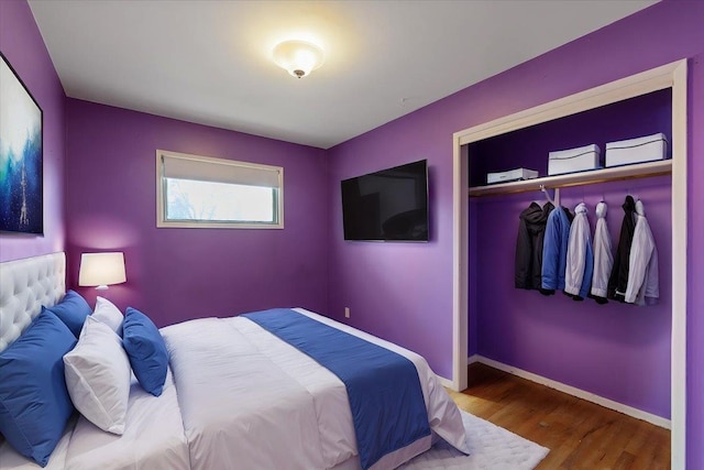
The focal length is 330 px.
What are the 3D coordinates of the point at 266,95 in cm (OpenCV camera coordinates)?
(-70, -115, 272)

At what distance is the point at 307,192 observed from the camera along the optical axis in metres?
4.15

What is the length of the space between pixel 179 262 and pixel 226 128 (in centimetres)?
147

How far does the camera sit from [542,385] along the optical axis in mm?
2818

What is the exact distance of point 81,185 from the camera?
2811mm

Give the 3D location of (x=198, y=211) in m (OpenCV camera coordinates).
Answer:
(-1.60, -0.24, 3.44)

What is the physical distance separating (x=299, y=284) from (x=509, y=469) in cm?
279

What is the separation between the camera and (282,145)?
394 cm

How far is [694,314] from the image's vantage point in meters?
1.58

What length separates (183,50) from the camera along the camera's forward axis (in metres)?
2.07

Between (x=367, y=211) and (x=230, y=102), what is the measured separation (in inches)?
65.7

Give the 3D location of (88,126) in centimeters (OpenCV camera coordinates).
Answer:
(-225, -93, 282)

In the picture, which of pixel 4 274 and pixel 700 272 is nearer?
pixel 4 274

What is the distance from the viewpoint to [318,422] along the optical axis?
1.48 metres

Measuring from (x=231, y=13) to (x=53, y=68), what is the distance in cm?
147

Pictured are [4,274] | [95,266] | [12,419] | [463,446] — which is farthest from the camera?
[95,266]

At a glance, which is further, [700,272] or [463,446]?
[463,446]

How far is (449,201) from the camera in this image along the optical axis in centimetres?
280

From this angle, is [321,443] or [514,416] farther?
[514,416]

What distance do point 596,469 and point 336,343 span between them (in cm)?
157

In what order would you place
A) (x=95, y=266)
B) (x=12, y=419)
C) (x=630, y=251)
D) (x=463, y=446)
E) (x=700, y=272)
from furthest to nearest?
1. (x=95, y=266)
2. (x=630, y=251)
3. (x=463, y=446)
4. (x=700, y=272)
5. (x=12, y=419)

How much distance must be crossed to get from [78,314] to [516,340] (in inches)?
131

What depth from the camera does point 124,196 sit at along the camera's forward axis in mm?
2994
